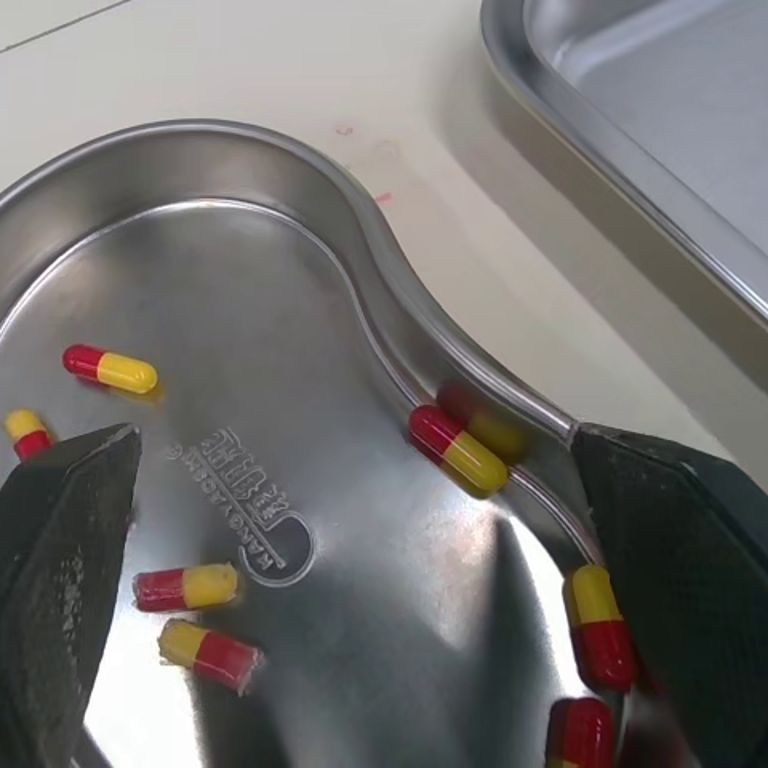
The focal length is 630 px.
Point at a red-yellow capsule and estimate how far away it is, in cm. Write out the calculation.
Pixel: (439, 436)
Opposite edges: (412, 416), (501, 485)
Apparent size = sqrt((501 - 412)^2 + (485 - 416)^2) = 113 px
True size ≈ 2.2 cm
Distance from the camera = focal length * true size / apparent size = 630 * 2.2 / 113 = 12.3 cm
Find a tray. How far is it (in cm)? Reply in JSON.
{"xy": [599, 76], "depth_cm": 18.0}
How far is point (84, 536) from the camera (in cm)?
7.4
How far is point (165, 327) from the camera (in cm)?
15.3
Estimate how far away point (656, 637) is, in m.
0.077
